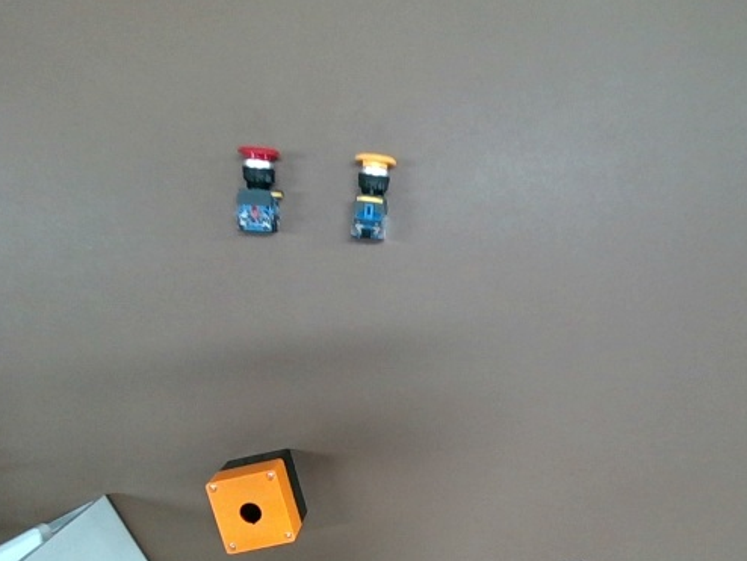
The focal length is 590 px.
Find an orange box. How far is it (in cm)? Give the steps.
Position in the image: (257, 502)
Edges: (213, 513), (301, 491)
Size in the image = √((301 − 213)² + (513 − 491)²) = 91 px
True size ≈ 8.9 cm
Depth = focal length × true size / size in the image = 590 × 8.9 / 91 = 57.7 cm
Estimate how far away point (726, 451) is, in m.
0.627
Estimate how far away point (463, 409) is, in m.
0.619
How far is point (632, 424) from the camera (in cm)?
62.1
